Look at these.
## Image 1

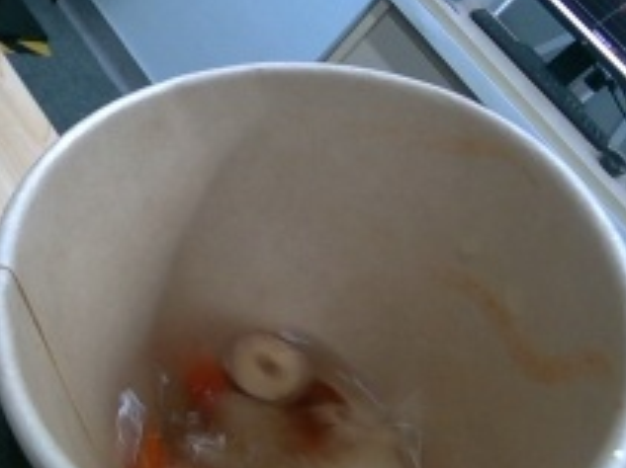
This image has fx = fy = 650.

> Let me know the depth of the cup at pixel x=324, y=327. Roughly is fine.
The depth is 14cm.
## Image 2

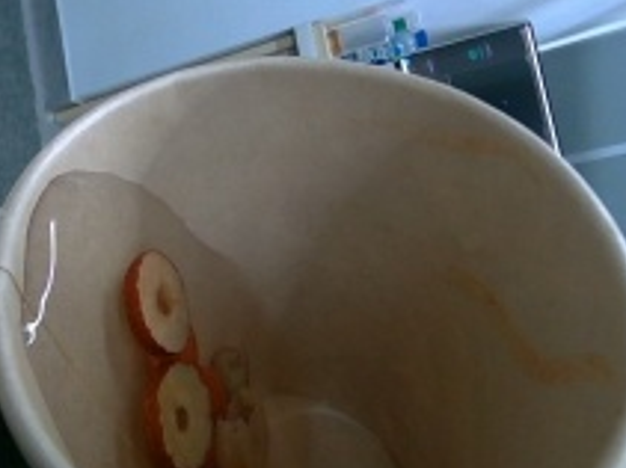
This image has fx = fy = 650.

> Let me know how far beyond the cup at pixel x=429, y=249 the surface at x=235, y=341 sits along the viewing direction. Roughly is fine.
Roughly 2cm farther from the camera.
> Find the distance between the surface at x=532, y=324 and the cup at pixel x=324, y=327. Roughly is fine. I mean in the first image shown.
Estimated: 5cm.
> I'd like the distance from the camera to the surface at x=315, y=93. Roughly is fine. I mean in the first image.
Its depth is about 10cm.
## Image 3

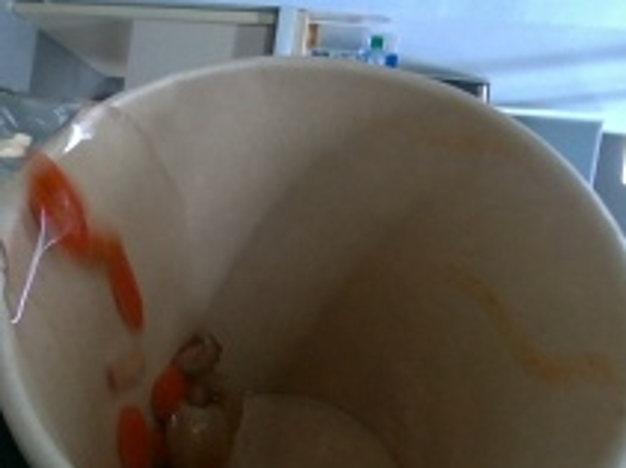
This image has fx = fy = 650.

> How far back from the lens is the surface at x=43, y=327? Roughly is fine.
That's 8cm.
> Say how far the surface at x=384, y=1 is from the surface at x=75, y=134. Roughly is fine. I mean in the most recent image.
144cm
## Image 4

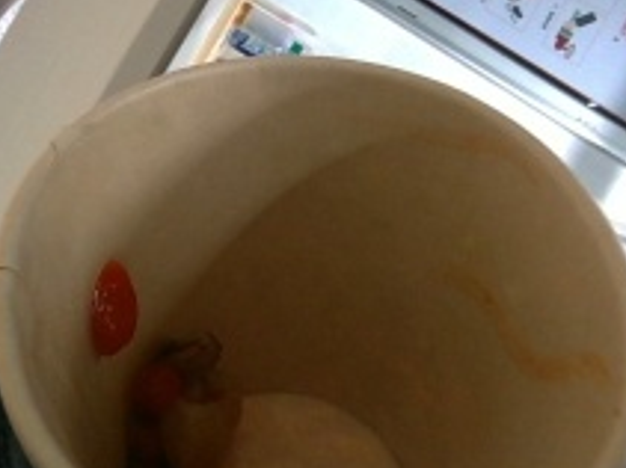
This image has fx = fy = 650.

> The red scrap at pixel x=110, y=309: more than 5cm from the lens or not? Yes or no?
Yes.
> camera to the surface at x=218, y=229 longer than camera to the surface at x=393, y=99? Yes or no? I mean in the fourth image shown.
Yes.
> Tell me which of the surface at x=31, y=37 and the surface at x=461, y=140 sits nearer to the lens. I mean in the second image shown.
The surface at x=461, y=140 is closer.
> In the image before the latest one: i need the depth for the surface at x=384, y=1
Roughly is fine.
It's 143cm away.
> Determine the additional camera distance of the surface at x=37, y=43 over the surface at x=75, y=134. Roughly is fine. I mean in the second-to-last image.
The surface at x=37, y=43 is 153cm farther back.
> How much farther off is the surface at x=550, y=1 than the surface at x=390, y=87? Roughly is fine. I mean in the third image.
131cm, approximately.
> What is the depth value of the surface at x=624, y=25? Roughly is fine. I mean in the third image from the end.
It's 192cm away.
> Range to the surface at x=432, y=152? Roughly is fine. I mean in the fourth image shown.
That's 10cm.
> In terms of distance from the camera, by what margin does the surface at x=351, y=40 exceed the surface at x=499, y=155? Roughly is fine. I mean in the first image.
About 135cm.
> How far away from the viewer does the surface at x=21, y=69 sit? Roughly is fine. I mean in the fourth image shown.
Approximately 135cm.
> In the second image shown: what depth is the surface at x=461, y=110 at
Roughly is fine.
10cm.
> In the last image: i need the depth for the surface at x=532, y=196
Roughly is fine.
Depth: 9cm.
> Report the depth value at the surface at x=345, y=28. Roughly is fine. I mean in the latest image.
Approximately 146cm.
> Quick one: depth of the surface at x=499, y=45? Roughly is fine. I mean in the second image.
Somewhere near 175cm.
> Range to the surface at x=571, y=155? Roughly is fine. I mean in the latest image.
Somewhere near 155cm.
